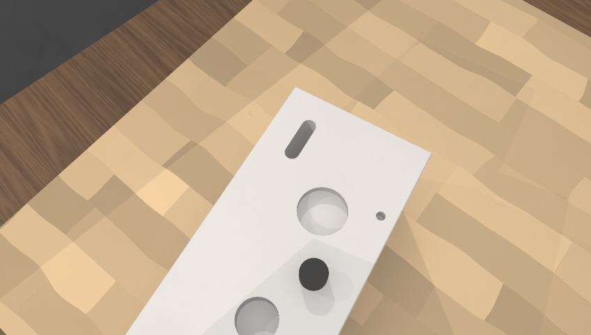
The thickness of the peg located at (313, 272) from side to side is 13 millimeters.
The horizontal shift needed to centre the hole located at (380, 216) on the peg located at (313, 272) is 43 millimeters.
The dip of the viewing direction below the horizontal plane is 65°.
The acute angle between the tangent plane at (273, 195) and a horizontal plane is 0°.
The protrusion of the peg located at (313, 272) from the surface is 7 millimeters.
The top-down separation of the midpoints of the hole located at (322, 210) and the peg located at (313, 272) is 31 millimeters.
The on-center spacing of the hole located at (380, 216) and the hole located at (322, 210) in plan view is 27 millimeters.
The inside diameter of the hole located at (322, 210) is 24 millimeters.
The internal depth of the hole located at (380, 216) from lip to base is 5 millimeters.
